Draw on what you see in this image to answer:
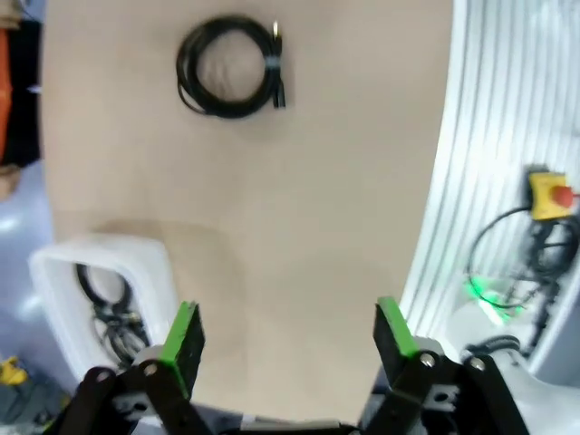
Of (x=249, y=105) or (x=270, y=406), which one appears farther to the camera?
(x=270, y=406)

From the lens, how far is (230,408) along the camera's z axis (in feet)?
1.96

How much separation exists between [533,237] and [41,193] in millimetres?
2188

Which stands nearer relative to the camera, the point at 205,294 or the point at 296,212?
the point at 296,212

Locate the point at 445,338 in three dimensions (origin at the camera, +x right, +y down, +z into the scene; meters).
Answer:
(0.344, 0.250, 0.632)

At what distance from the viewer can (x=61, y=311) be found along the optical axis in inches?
17.05

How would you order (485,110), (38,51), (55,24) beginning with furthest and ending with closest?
(38,51) > (485,110) > (55,24)

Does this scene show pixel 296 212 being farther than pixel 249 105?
Yes

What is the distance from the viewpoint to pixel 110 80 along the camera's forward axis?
0.38m

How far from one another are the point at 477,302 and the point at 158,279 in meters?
0.58

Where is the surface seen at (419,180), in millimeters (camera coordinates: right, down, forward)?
(163, -54, 385)

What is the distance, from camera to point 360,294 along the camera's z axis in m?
0.46

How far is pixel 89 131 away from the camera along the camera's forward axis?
1.355ft

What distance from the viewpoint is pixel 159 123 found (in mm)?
398

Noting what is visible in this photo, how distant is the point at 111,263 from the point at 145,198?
122mm

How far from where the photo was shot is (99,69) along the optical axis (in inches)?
14.81

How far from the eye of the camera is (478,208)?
0.53 metres

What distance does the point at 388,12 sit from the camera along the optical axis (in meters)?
0.31

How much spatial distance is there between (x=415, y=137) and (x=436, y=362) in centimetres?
32.6

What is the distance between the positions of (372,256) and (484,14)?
1.488 ft

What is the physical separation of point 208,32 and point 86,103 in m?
0.22

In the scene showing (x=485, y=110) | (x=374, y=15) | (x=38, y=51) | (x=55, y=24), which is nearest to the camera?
(x=374, y=15)

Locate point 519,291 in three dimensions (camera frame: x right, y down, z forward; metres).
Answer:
(0.461, 0.134, 0.530)
